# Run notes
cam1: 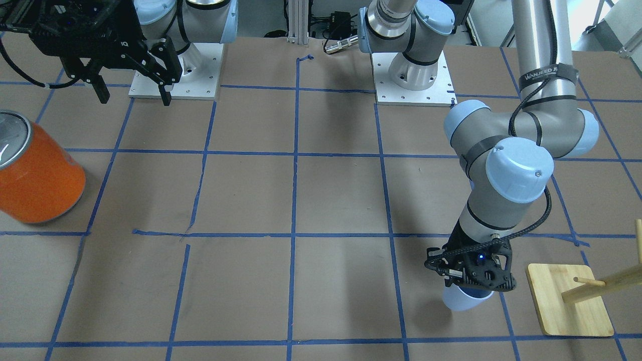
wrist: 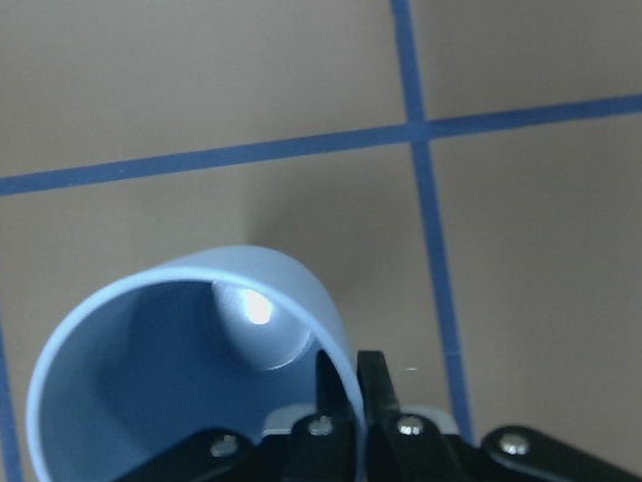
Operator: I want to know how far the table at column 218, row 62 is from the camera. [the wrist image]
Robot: 0.300 m.
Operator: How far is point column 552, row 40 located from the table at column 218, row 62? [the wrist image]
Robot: 0.176 m.
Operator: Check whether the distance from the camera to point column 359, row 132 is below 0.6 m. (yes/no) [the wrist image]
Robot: Yes.
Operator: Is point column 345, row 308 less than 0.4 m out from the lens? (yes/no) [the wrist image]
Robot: Yes.
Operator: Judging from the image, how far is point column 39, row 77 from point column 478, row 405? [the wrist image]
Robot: 0.291 m.
